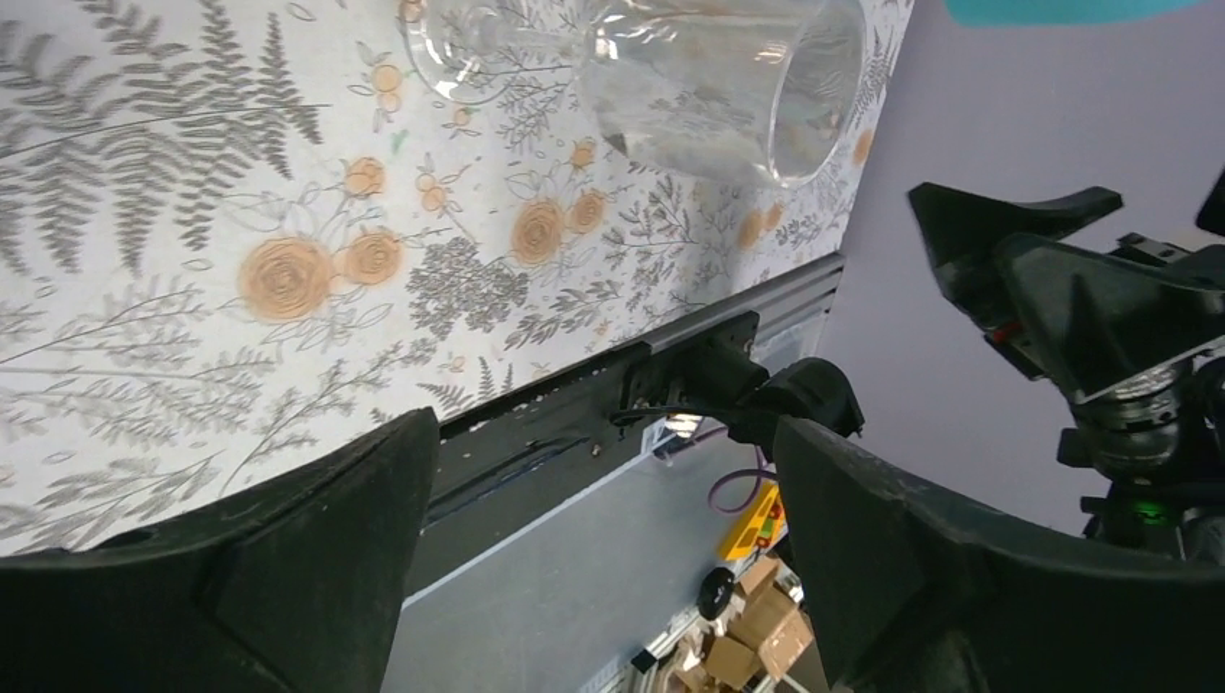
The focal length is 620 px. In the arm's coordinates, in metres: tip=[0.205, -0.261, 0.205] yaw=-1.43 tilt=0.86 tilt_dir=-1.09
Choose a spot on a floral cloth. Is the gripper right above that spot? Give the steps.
Floral cloth: pixel (317, 251)
Going straight down, the gripper lands at: (264, 216)
Offset right in the image ≈ 0.016 m
Offset up in the image ≈ -0.021 m
Image right, in the arm's axes = (cos(yaw), sin(yaw)) = (cos(-1.43), sin(-1.43)) = (0.140, -0.990)
Image up, in the arm's axes = (-sin(yaw), cos(yaw)) = (0.990, 0.140)
Move = offset right * image right + offset up * image up = 0.016 * (0.140, -0.990) + (-0.021) * (0.990, 0.140) = (-0.019, -0.019) m
New position = tip + move = (0.205, -0.261) + (-0.019, -0.019) = (0.186, -0.280) m
Distance to move = sqrt((-0.019)^2 + (-0.019)^2) = 0.027 m
Lined up (within 0.02 m)? 0.027 >= 0.02, so no
